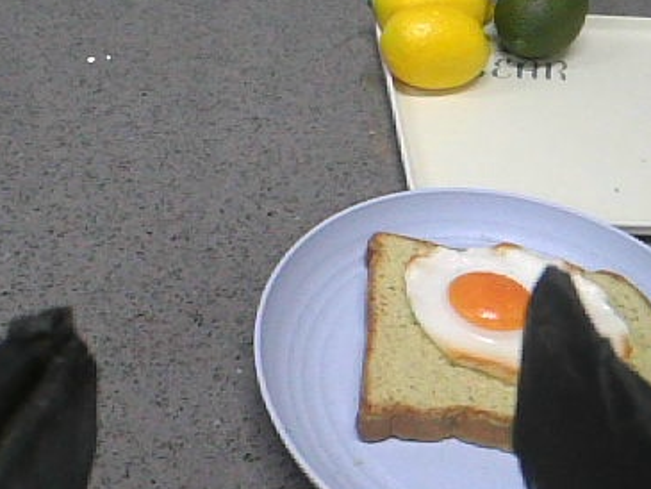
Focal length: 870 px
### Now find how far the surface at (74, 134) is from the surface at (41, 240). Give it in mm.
Around 100 millimeters

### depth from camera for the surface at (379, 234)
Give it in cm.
Around 45.2 centimeters

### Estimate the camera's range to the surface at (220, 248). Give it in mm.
Around 475 millimeters

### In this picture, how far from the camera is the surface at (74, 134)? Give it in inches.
Around 21.4 inches

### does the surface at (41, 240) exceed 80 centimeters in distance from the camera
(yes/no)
No

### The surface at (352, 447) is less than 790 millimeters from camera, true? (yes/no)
Yes

